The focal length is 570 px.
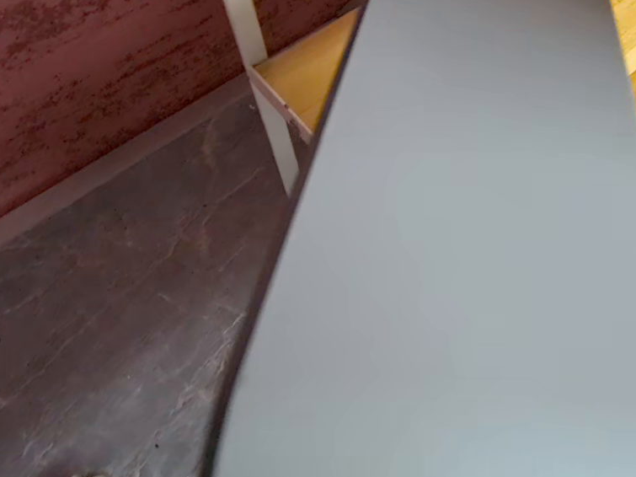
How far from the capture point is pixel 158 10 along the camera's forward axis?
1.398 ft

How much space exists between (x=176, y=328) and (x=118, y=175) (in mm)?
125

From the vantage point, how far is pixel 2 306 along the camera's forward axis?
16.58 inches

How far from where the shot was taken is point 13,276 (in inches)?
16.89

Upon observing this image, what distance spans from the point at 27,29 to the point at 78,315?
0.170 metres

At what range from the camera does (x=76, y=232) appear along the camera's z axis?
437 millimetres

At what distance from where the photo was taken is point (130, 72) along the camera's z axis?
0.451 m

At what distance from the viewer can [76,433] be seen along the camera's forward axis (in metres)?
0.378

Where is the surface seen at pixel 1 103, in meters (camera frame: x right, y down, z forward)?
(-0.196, -0.085, 0.413)

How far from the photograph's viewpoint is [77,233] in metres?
0.437

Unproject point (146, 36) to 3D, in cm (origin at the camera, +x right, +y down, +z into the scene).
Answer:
(-11.8, -13.9, 43.6)

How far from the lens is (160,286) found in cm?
41.1

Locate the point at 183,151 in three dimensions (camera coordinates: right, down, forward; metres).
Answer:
(-0.096, -0.064, 0.458)

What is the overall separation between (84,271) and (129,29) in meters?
0.158

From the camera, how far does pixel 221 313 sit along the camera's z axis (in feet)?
1.304

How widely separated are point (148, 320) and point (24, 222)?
4.84 inches
